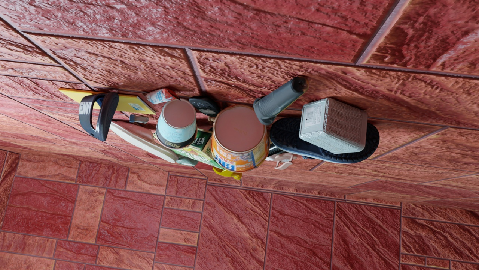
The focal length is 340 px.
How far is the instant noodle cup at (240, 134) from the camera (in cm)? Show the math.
Edges: (240, 104), (240, 172)
Physical size ≈ 16.1 cm
Apparent size = 172 − 104 = 68 px
Distance = focal length × physical size / apparent size = 340 × 16.1 / 68 = 80.5 cm
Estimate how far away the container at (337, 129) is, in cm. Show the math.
Edges: (300, 126), (366, 126)
Physical size ≈ 13.9 cm
Apparent size = 366 − 300 = 66 px
Distance = focal length × physical size / apparent size = 340 × 13.9 / 66 = 71.6 cm
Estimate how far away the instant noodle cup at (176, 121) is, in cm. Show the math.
Edges: (176, 99), (176, 148)
Physical size ≈ 12.1 cm
Apparent size = 148 − 99 = 49 px
Distance = focal length × physical size / apparent size = 340 × 12.1 / 49 = 84.0 cm
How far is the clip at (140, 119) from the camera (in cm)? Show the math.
Edges: (129, 118), (148, 120)
Physical size ≈ 5.9 cm
Apparent size = √((148 − 129)² + (120 − 118)²) = 19 px
Distance = focal length × physical size / apparent size = 340 × 5.9 / 19 = 105.6 cm
